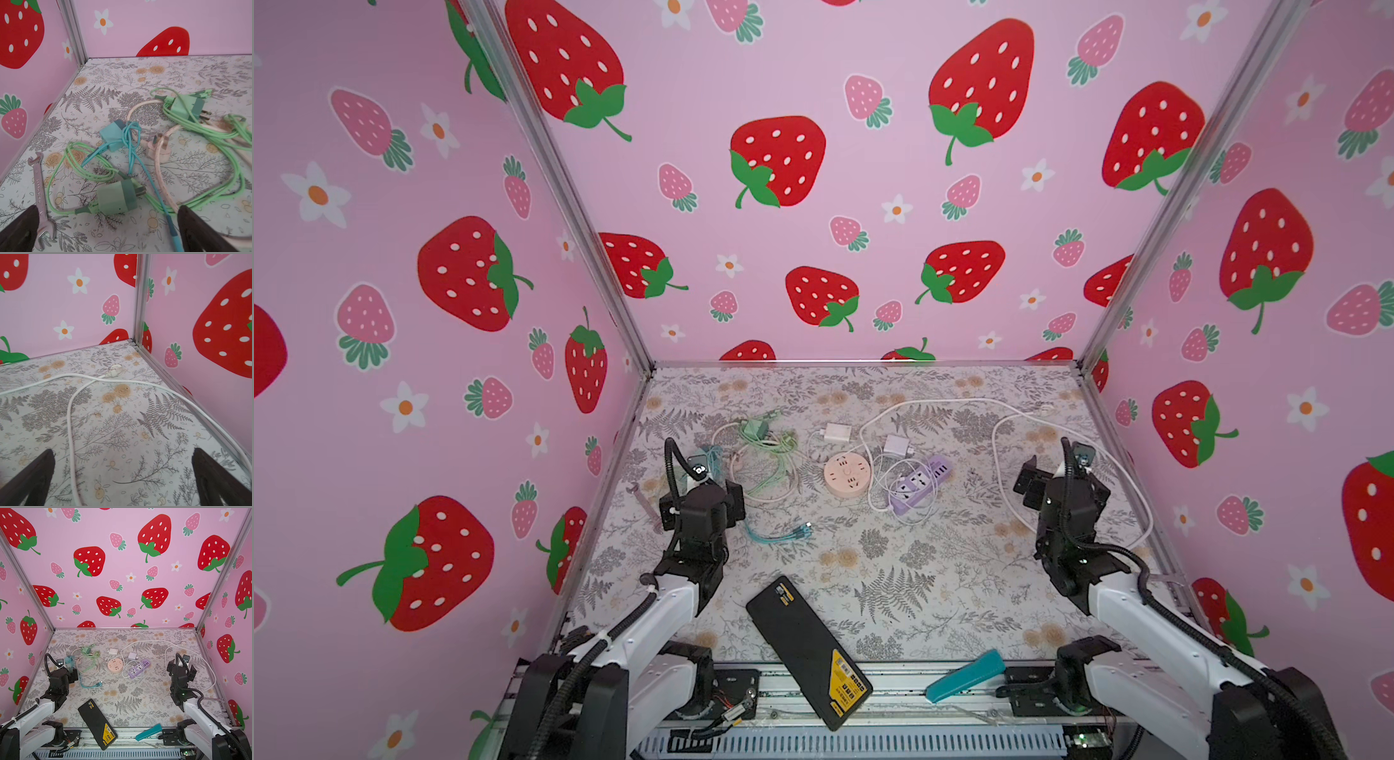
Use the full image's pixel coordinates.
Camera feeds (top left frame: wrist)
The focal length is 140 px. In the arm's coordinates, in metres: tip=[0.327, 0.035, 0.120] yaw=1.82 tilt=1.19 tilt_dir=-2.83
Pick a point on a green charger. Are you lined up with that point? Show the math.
Green charger: pixel (115, 201)
Spot straight below the gripper: (123, 236)
Error right in the picture ≈ -0.004 m
Error up in the picture ≈ 0.028 m
Picture right, in the arm's axes = (cos(yaw), sin(yaw)) = (cos(1.82), sin(1.82)) = (-0.247, 0.969)
Picture up, in the arm's axes = (-sin(yaw), cos(yaw)) = (-0.969, -0.247)
Move = error right × picture right + error up × picture up = -0.004 × (-0.247, 0.969) + 0.028 × (-0.969, -0.247) = (-0.026, -0.011) m
Target = tip + move = (0.327, 0.035) + (-0.026, -0.011) = (0.301, 0.024) m
Length of the move = √((-0.026)² + (-0.011)²) = 0.028 m
Lined up (within 0.02 m)? 0.028 ≥ 0.02, so no
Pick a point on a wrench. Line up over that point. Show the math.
Wrench: pixel (41, 196)
Spot straight below the gripper: (123, 236)
Error right in the picture ≈ -0.126 m
Error up in the picture ≈ 0.053 m
Picture right, in the arm's axes = (cos(yaw), sin(yaw)) = (cos(1.82), sin(1.82)) = (-0.247, 0.969)
Picture up, in the arm's axes = (-sin(yaw), cos(yaw)) = (-0.969, -0.247)
Move = error right × picture right + error up × picture up = -0.126 × (-0.247, 0.969) + 0.053 × (-0.969, -0.247) = (-0.020, -0.135) m
Target = tip + move = (0.327, 0.035) + (-0.020, -0.135) = (0.307, -0.100) m
Length of the move = √((-0.020)² + (-0.135)²) = 0.136 m
Already lined up (within 0.02 m)? 0.136 ≥ 0.02, so no
